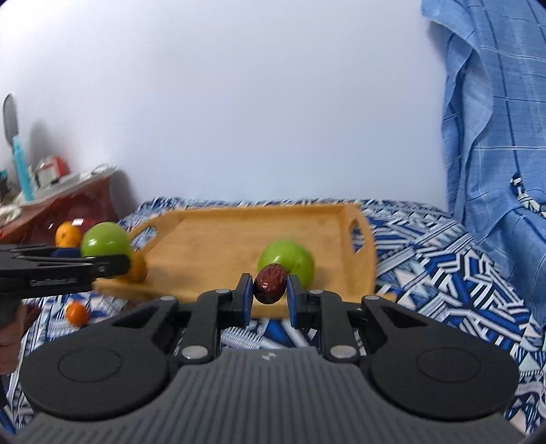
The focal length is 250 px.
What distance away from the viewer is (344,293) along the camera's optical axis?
0.25m

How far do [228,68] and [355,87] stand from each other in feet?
0.99

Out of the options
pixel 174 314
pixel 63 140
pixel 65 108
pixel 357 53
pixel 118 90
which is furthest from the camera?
pixel 63 140

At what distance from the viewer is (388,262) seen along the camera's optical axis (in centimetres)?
30.3

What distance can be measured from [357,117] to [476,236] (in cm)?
37.4

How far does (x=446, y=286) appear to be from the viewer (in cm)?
24.2

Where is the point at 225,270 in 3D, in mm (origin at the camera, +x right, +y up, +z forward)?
(-55, -66, 312)

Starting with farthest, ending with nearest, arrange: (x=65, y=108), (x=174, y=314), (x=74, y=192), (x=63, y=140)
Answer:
1. (x=63, y=140)
2. (x=65, y=108)
3. (x=74, y=192)
4. (x=174, y=314)

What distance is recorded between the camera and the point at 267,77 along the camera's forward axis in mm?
527

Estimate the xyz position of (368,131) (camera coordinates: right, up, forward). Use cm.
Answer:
(22.8, 19.8, 53.1)

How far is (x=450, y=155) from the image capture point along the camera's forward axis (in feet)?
1.55

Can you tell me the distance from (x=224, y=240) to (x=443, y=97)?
58.0cm

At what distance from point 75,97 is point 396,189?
3.503 feet

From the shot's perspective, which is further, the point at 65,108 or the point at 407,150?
the point at 65,108

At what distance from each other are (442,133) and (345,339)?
0.59m

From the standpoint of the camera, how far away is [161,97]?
1.944ft

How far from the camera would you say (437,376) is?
4.0 cm

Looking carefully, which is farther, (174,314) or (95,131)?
(95,131)

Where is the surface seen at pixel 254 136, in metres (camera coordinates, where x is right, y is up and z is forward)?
(-0.037, 0.195, 0.593)

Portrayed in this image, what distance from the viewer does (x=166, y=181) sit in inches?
27.35

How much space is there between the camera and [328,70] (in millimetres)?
493

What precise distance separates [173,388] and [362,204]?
0.54 m

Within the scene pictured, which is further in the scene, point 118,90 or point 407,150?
point 118,90
